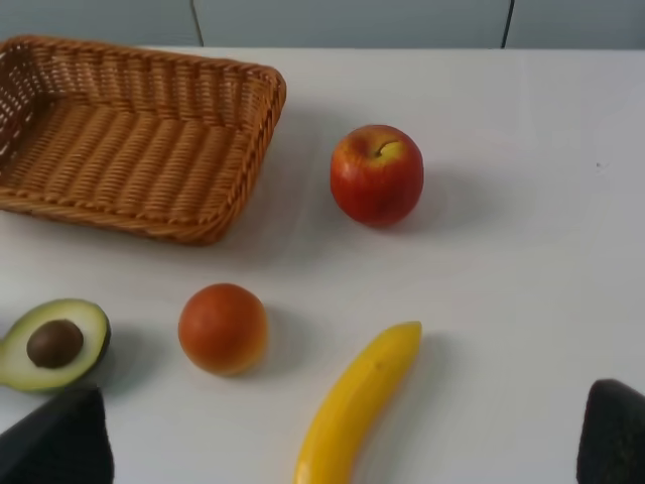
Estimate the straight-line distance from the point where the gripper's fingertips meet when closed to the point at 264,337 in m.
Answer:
0.345

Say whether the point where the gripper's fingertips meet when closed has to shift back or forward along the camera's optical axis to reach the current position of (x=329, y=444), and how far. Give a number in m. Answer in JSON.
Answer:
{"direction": "forward", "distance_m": 0.285}

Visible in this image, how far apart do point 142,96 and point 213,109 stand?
74 mm

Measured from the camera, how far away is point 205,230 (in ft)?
1.551

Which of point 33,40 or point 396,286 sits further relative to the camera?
point 33,40

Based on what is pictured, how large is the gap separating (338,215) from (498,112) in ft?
0.659

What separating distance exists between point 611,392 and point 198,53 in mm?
671

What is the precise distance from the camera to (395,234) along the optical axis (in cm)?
53.7

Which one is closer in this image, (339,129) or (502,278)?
(502,278)

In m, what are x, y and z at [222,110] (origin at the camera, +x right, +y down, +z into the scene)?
(-0.100, -0.130, 0.600)

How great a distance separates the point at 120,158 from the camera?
587mm

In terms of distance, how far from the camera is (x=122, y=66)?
1.967 ft

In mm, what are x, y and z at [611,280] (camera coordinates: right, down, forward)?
(231, 30, 501)

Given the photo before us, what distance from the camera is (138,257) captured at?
0.536 m

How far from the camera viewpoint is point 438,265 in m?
0.517

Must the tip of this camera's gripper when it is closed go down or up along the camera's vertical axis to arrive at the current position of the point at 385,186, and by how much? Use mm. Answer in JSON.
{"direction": "up", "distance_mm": 76}

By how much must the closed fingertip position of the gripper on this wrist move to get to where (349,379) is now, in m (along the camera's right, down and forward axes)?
(0.015, 0.066, 0.313)

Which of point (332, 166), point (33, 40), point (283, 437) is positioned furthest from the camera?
point (33, 40)

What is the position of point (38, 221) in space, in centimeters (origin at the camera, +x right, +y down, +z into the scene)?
(-26.0, -2.0, 56.4)

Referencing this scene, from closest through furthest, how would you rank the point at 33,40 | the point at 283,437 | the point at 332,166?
1. the point at 283,437
2. the point at 332,166
3. the point at 33,40

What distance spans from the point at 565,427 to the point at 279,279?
0.801ft

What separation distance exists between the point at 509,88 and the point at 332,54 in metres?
0.193

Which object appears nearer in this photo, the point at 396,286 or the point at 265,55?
the point at 396,286

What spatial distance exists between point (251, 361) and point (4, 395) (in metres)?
0.190

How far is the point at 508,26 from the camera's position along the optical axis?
740 mm

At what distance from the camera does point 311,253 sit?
1.740 ft

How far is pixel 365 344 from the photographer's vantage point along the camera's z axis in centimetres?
48.1
